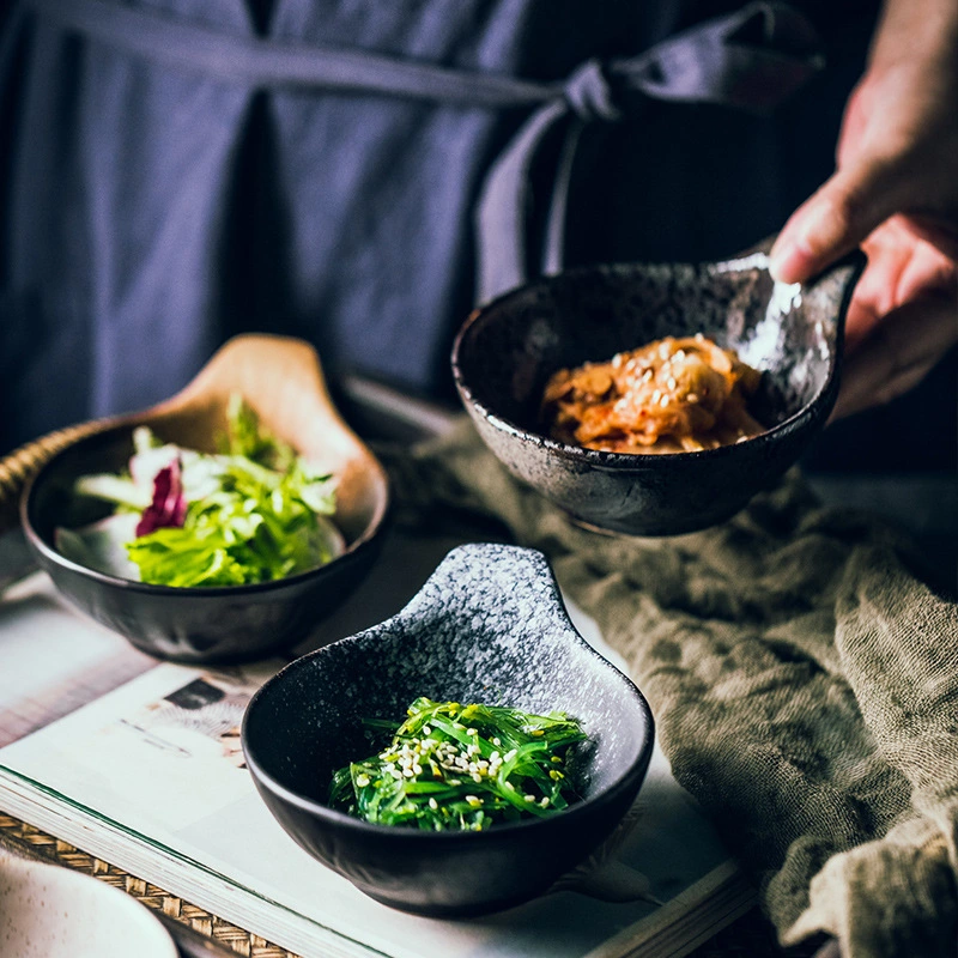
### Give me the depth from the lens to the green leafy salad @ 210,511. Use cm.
54.7 centimeters

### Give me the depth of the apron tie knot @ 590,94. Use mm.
630 millimeters

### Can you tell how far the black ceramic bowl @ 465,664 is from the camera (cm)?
48.7 centimeters

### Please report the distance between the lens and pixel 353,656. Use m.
0.474 meters

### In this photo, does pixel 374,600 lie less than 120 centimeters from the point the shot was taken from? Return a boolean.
True

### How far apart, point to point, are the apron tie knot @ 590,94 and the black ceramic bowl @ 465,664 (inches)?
10.0 inches

